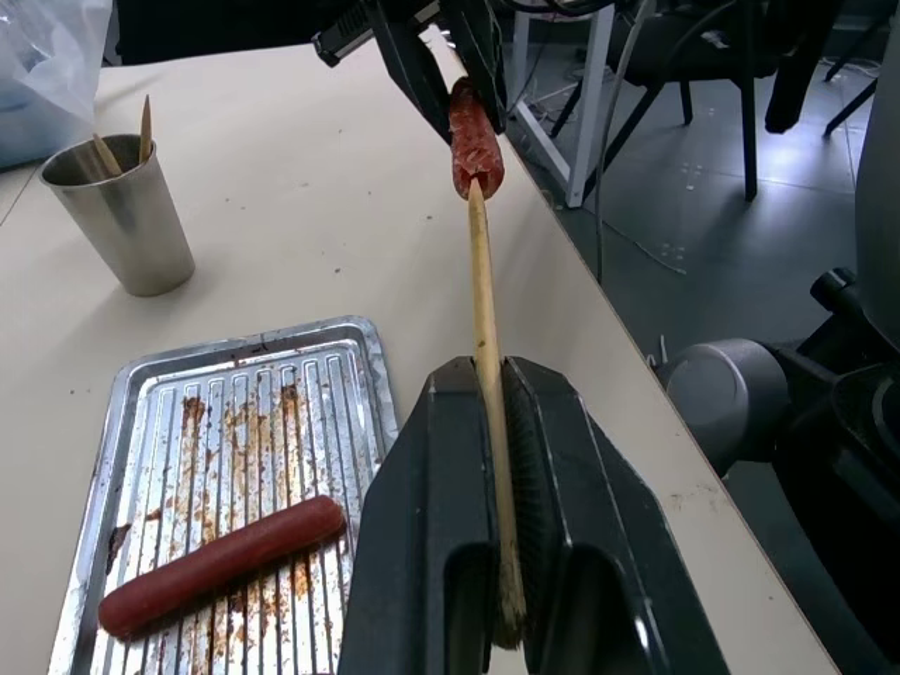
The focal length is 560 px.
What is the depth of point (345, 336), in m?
0.310
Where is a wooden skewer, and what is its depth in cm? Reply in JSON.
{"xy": [145, 137], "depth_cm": 32.3}
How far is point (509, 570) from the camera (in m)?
0.070
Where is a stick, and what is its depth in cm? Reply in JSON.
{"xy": [511, 619], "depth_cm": 6.8}
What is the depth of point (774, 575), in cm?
21.5
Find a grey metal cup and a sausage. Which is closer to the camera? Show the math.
Grey metal cup: at (127, 217), depth ≈ 32.4 cm
Sausage: at (314, 521), depth ≈ 22.2 cm
Comparison: 22.2 < 32.4
Closer to the camera: sausage
